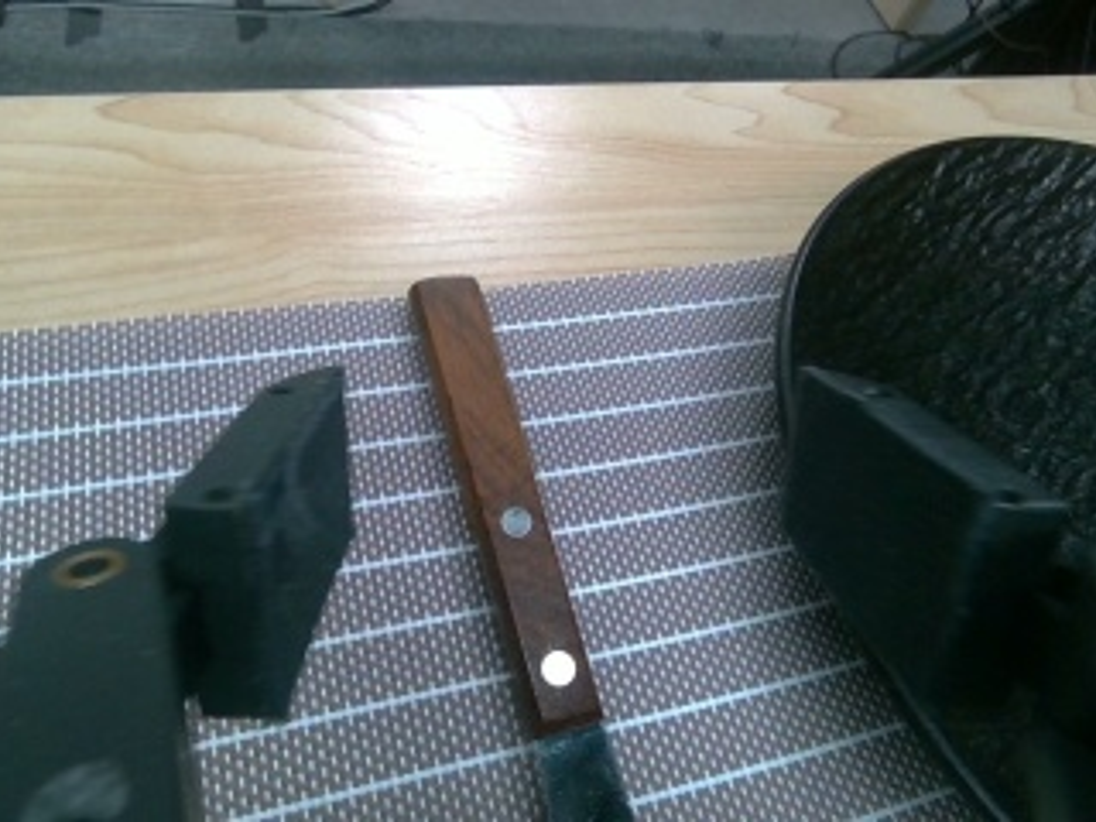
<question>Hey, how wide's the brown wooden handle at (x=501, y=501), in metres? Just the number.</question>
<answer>0.014</answer>
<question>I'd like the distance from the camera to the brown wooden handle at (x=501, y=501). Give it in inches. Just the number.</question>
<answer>5.6</answer>
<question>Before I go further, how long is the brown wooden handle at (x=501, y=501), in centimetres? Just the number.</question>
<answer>9.6</answer>
